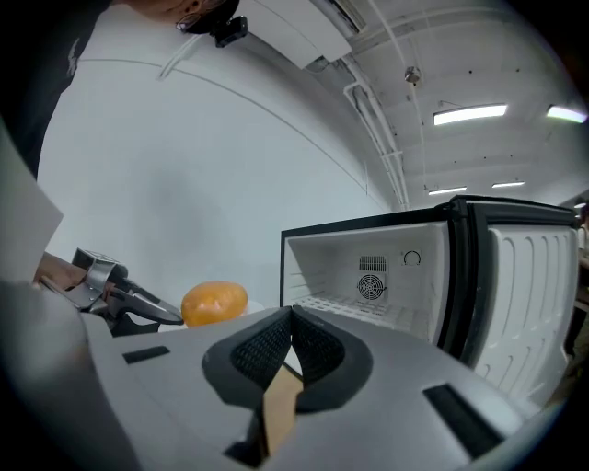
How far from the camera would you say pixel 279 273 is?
742 millimetres

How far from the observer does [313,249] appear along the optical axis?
0.461 metres

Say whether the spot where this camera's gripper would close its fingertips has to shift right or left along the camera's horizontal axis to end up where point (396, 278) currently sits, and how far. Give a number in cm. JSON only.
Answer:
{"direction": "right", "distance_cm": 29.3}

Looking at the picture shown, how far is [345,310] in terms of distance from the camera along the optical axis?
324mm

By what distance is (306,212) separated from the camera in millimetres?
939

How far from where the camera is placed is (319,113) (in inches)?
47.55

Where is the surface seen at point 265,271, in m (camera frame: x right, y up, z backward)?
(-0.147, -0.180, -0.684)

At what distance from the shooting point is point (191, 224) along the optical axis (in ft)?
1.522

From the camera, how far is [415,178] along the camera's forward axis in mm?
3123

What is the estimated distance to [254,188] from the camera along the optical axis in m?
0.666

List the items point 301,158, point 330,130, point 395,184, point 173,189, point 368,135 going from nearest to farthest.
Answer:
point 173,189, point 301,158, point 330,130, point 368,135, point 395,184

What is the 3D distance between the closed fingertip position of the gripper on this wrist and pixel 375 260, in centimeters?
38.0

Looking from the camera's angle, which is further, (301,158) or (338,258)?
(301,158)

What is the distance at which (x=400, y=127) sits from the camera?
1.861m

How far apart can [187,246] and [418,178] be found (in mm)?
4948

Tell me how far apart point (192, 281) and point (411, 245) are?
2.409ft

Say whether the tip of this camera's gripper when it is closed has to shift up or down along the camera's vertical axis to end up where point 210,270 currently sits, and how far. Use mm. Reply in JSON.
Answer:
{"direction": "down", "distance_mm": 87}

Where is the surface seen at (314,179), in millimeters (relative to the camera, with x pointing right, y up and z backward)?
(152, 436, -1024)

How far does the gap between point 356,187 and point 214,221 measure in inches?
67.82

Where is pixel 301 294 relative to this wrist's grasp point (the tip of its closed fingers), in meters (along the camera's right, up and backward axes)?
(0.029, -0.134, -0.317)

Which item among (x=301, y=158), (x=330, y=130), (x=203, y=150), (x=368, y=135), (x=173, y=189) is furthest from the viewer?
(x=368, y=135)

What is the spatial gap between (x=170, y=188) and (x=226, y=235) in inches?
11.66

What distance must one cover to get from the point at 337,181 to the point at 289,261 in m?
1.169

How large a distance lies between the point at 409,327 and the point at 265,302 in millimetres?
621

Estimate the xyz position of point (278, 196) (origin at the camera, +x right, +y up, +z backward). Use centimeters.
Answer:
(-9.2, 22.7, -77.1)

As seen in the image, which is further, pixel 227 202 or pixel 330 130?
pixel 330 130
